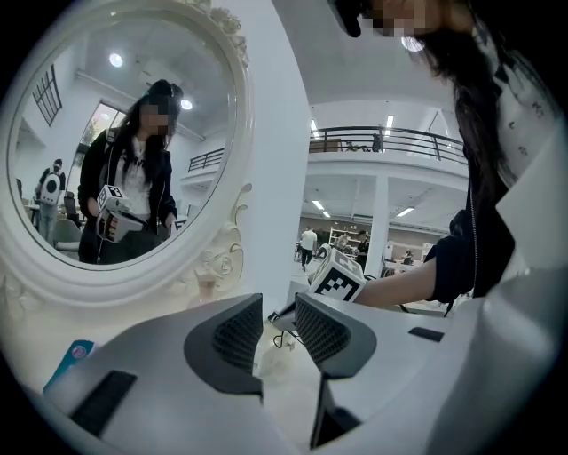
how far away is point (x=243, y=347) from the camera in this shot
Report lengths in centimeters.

7.6 cm

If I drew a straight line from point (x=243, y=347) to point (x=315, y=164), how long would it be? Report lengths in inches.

124.2 in

